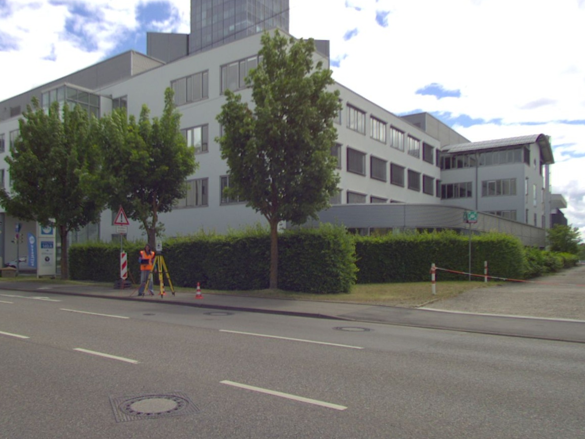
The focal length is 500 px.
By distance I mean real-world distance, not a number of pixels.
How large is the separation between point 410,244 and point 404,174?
104 ft

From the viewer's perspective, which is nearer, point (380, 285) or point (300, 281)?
point (300, 281)

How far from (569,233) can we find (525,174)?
7875 millimetres

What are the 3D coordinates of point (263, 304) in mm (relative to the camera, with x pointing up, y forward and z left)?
(-2415, 14680, 859)

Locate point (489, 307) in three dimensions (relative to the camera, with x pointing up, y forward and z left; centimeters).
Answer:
(-231, 1424, -524)

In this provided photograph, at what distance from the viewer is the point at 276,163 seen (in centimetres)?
1615

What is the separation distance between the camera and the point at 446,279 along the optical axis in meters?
24.5

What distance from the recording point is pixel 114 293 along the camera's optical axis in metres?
18.3

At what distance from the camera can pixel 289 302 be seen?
49.9 feet

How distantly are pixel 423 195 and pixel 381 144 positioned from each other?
12.3m

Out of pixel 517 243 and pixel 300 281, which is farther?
pixel 517 243

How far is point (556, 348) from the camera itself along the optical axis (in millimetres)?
8677

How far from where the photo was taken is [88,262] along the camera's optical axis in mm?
29638

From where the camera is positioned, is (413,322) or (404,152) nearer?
(413,322)

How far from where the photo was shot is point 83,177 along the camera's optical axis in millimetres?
22462

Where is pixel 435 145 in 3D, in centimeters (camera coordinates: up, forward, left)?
(856, 6425, -1708)

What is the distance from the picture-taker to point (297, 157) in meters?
16.2

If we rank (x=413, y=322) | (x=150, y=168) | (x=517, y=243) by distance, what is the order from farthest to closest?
(x=517, y=243)
(x=150, y=168)
(x=413, y=322)

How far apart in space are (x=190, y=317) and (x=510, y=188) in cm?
6563

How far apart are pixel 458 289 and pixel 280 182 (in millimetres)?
8128

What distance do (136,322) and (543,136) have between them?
6897 centimetres

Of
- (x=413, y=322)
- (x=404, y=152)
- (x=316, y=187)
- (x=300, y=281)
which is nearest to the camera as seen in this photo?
(x=413, y=322)

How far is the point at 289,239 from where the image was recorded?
18.4 metres
